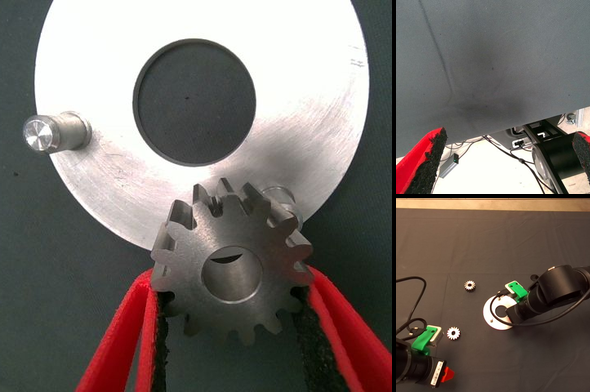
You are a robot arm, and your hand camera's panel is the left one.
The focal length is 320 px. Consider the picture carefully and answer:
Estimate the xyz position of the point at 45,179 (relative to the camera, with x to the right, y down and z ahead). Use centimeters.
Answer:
(-7.2, -0.8, 15.0)

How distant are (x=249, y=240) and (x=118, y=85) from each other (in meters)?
0.091

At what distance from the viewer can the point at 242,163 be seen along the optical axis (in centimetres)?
13.3

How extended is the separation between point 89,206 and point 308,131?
0.330ft

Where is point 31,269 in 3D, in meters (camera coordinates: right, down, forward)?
(-0.086, 0.038, 0.163)

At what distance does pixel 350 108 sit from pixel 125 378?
12.1cm

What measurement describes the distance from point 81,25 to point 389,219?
6.08 inches

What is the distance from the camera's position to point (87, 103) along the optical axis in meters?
0.134

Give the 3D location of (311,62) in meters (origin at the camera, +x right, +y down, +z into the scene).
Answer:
(0.045, -0.052, 0.121)

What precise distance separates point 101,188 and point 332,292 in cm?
10.4

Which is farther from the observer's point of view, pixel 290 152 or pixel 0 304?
pixel 0 304

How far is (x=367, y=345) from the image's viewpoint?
6.5cm

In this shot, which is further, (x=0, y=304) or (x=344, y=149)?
(x=0, y=304)

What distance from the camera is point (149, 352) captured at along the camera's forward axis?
63mm

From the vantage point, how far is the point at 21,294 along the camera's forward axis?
0.550 ft

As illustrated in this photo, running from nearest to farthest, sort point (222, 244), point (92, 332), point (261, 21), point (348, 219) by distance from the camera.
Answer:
point (222, 244)
point (261, 21)
point (348, 219)
point (92, 332)

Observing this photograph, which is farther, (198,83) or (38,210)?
(38,210)

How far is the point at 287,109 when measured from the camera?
126 millimetres

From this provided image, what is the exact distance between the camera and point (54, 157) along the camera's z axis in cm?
14.0

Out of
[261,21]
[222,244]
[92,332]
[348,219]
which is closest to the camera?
[222,244]

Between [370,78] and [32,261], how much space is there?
179 millimetres

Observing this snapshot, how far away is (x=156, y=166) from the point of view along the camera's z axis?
0.452 ft

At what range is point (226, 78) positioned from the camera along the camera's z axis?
0.429 feet
